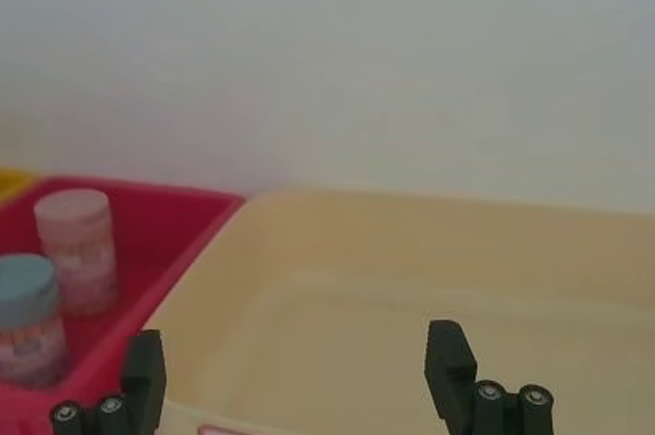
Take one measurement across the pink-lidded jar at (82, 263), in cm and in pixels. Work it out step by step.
True span: about 8.8 cm
Edge pixels: (68, 191), (92, 313)
Span in the image = sqrt((92 - 68)^2 + (313 - 191)^2) = 124 px
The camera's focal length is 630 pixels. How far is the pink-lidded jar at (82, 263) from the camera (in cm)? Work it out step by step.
Depth = focal length * true span / span in the image = 630 * 8.8 / 124 = 44.7 cm
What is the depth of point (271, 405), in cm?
37.1
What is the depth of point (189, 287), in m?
0.350
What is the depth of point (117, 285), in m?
0.459
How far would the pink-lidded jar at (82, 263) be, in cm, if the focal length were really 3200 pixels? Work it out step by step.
Depth = focal length * true span / span in the image = 3200 * 8.8 / 124 = 227.1 cm
